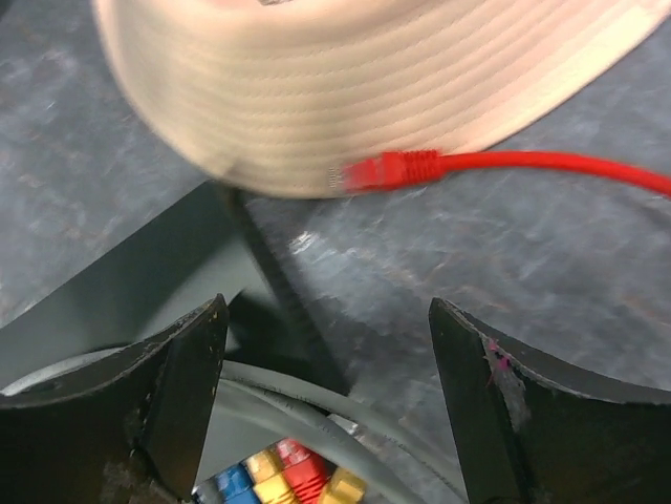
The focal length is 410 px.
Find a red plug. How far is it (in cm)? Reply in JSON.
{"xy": [304, 471], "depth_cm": 15.7}
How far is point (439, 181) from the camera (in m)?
0.161
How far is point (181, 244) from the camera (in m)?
0.160
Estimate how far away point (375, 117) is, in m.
0.149
